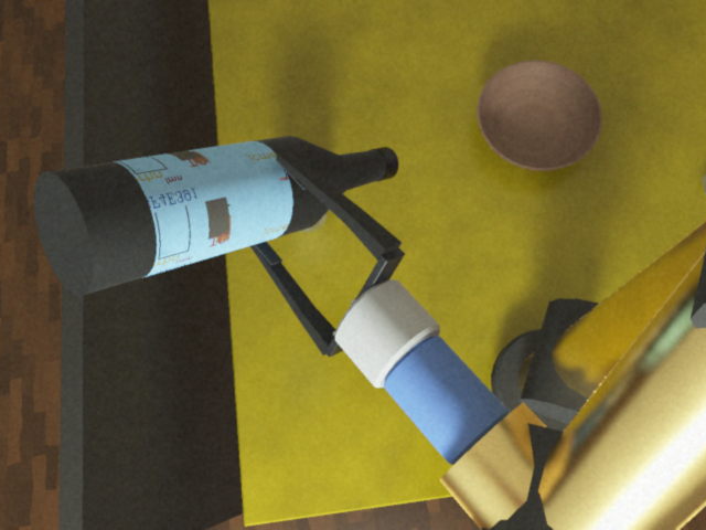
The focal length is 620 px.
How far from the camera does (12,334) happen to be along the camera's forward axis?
1.45 meters

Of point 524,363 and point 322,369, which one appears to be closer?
point 524,363

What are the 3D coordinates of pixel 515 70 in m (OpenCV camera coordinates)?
(0.222, -0.266, 0.836)

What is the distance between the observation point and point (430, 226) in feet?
2.65

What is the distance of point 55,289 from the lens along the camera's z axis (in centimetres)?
147.6

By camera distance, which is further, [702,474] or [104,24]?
[104,24]

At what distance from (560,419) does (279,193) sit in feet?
1.20

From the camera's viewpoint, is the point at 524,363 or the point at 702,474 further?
the point at 524,363

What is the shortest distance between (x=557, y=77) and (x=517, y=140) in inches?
4.07

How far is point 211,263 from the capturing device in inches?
44.70

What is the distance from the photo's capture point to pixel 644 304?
1.157 ft

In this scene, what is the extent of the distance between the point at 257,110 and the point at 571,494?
0.69m

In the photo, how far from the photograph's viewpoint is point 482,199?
816 millimetres

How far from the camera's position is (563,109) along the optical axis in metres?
0.84

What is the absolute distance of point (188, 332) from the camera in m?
0.93

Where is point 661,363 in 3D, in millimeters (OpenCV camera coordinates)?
(137, 44, 271)

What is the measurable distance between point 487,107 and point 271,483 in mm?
555
